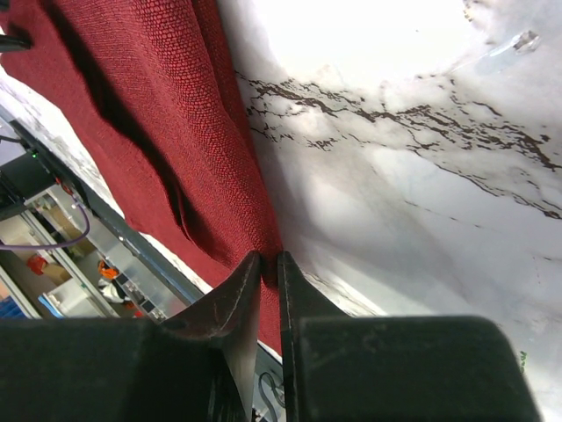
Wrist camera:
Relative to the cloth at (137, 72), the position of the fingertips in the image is lower.
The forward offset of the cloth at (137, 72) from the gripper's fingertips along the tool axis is 63 mm.
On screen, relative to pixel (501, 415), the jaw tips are higher.
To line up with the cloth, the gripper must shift left.
